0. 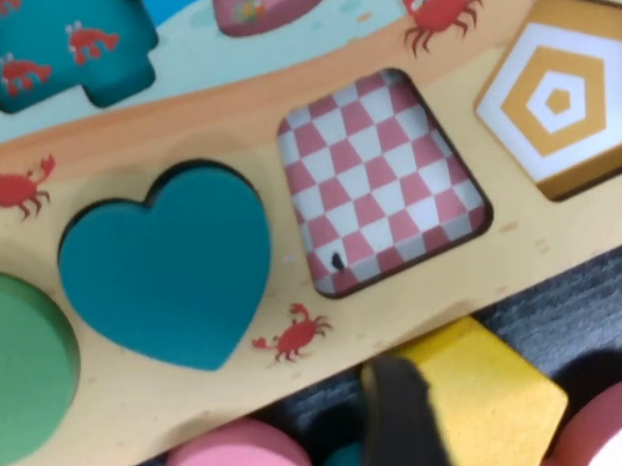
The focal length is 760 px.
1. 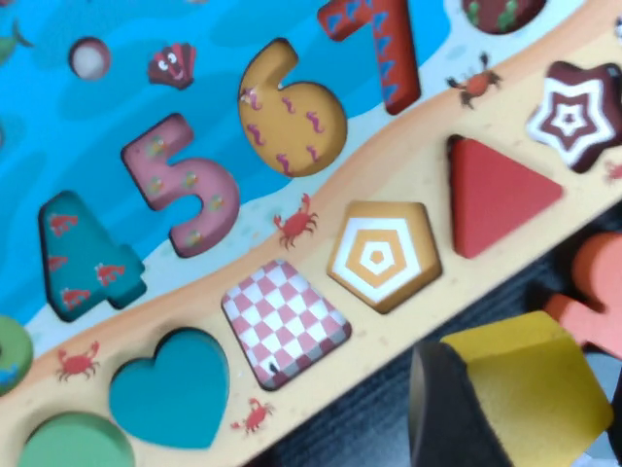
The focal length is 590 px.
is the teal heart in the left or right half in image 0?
Left.
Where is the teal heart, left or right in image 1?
Left.
